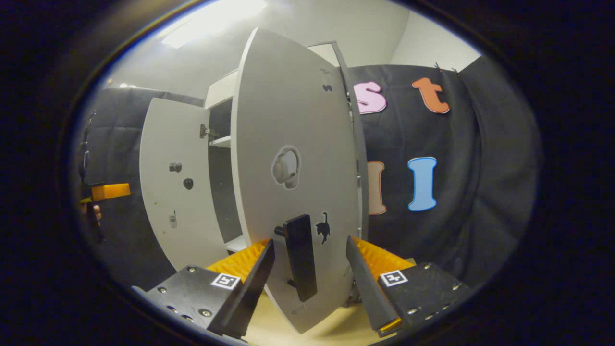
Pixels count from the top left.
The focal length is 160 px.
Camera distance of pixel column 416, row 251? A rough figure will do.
Around 61 centimetres.
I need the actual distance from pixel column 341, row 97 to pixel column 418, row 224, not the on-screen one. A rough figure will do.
Around 75 centimetres.
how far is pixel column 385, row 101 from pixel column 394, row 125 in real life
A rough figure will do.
Around 15 centimetres.
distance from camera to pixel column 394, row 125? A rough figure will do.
Around 61 centimetres.
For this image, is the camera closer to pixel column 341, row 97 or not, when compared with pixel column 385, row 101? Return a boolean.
True
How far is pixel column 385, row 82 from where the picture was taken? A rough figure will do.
Around 61 centimetres.
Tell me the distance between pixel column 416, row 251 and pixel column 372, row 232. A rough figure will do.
Around 33 centimetres.
